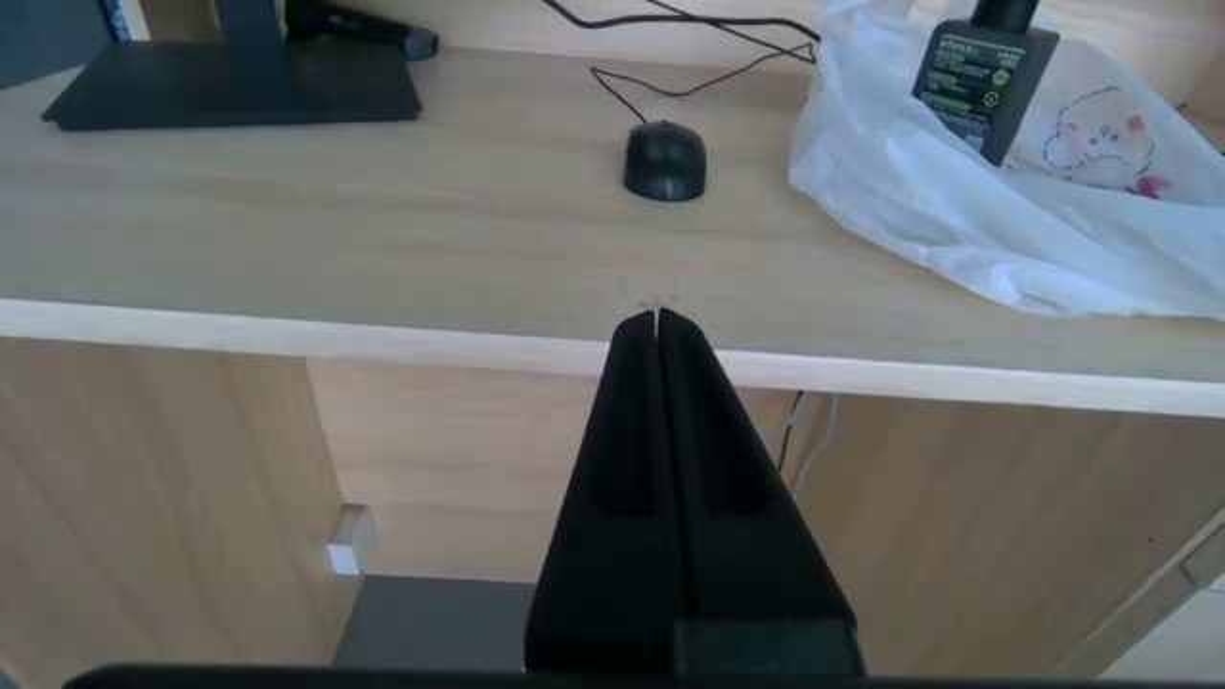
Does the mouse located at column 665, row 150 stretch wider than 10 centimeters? No.
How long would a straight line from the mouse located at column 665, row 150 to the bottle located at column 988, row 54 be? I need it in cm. About 20.7 centimeters.
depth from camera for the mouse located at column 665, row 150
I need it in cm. Around 39.8 centimeters.
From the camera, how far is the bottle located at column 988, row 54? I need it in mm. Estimated at 378 millimeters.
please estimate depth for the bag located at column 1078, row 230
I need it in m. Roughly 0.291 meters.
